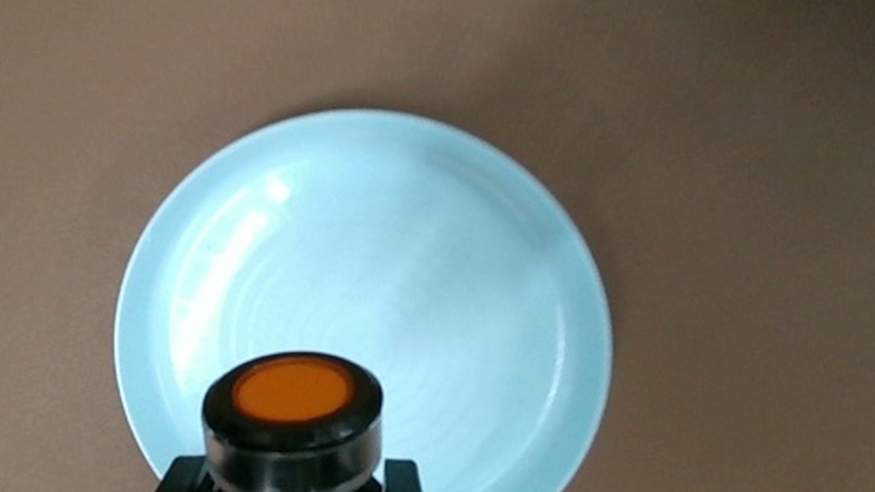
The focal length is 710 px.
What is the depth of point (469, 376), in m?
0.275
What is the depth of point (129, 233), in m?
0.280
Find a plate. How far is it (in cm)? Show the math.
Location: (380, 238)
Edges: (130, 263), (610, 361)
Apparent span = sqrt((610 - 130)^2 + (361 - 263)^2) = 490 px
True span: about 18.3 cm
Depth = focal length * true span / apparent span = 710 * 18.3 / 490 = 26.5 cm
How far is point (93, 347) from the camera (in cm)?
29.1
